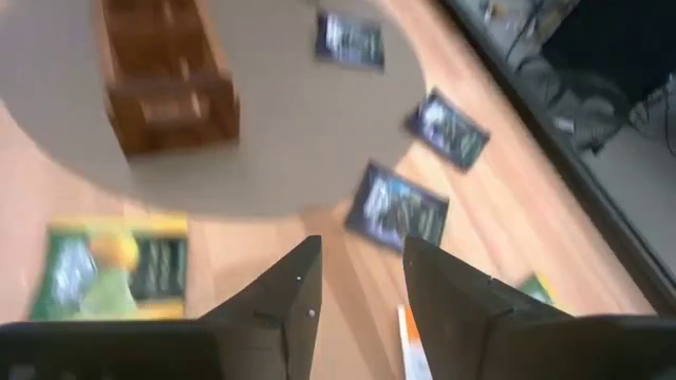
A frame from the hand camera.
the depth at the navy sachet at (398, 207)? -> Around 27.1 cm.
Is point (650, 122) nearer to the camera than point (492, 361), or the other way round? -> Point (492, 361) is nearer the lens.
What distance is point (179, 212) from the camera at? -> The depth is 22.9 cm.
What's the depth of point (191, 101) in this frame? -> It's roughly 21.5 cm from the lens.
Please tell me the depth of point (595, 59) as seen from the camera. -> Roughly 185.6 cm from the viewpoint.
